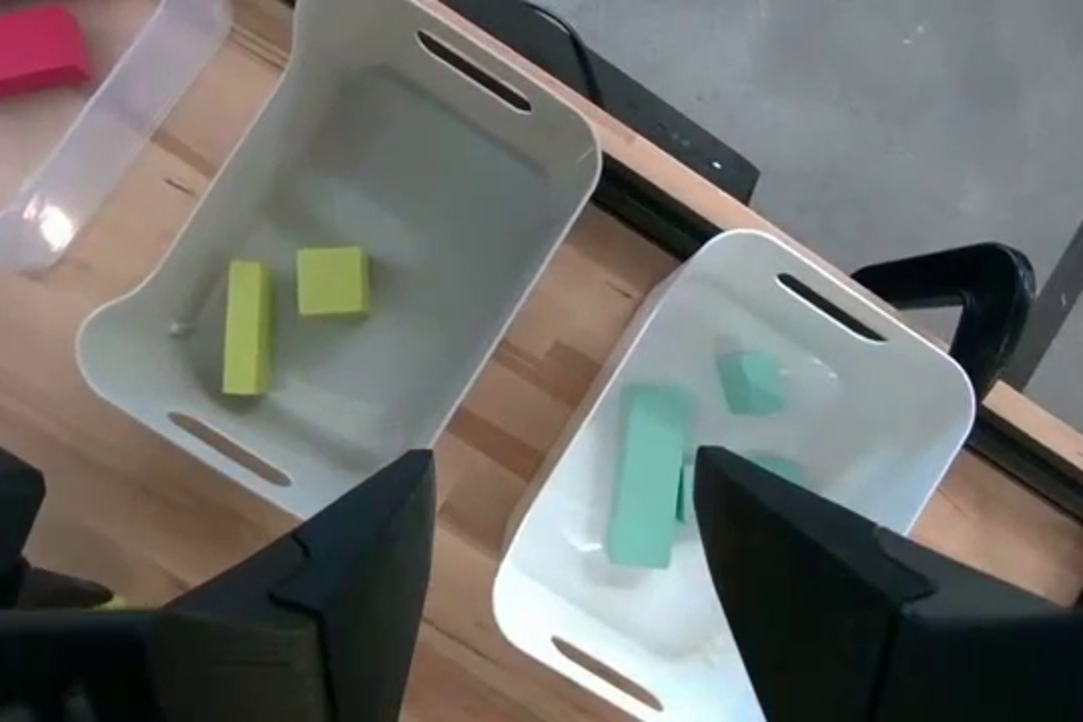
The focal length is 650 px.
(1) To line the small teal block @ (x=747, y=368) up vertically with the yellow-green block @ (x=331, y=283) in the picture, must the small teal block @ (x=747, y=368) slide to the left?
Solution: yes
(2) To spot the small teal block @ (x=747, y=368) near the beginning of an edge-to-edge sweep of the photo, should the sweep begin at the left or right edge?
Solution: right
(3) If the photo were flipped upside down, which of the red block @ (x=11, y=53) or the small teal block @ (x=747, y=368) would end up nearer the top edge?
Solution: the small teal block
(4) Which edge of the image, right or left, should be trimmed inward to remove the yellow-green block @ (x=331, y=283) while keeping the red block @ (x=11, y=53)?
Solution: right
